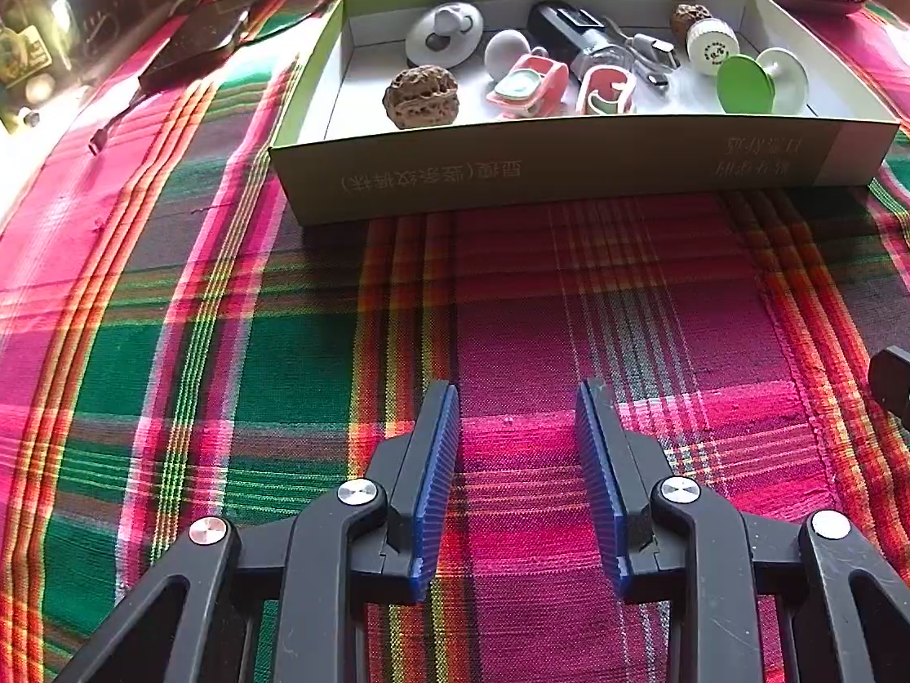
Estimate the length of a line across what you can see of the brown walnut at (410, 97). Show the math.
Real size ~ 2.9 cm
Edges: (382, 101), (457, 93)
Size in pixels = sqrt((457 - 382)**2 + (101 - 93)**2) = 75 px
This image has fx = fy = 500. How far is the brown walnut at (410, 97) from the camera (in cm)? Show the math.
Distance from the camera = focal length * real size / size in pixels = 500 * 2.9 / 75 = 19.3 cm
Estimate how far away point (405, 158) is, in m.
0.151
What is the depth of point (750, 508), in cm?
10.7
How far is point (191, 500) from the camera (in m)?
0.108
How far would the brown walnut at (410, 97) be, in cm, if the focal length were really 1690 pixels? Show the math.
Distance from the camera = focal length * real size / size in pixels = 1690 * 2.9 / 75 = 65.3 cm
